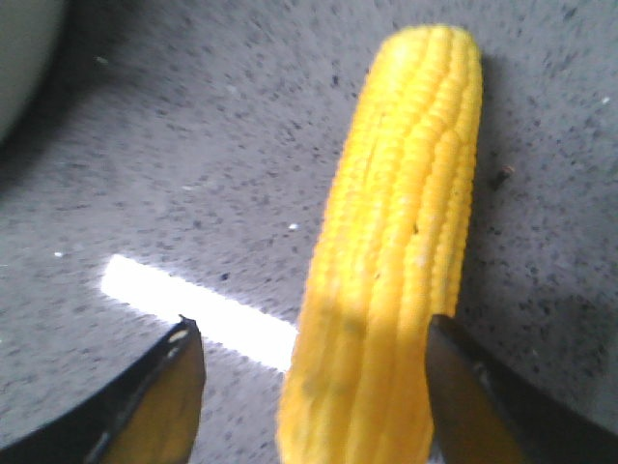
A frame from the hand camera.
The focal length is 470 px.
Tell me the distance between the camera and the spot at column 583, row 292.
The spot at column 583, row 292 sits about 18.0 cm away.
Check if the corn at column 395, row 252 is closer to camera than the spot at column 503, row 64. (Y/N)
Y
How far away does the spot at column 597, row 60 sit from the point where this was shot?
Roughly 19.2 cm from the viewpoint.
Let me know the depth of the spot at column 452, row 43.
Its depth is about 17.0 cm.
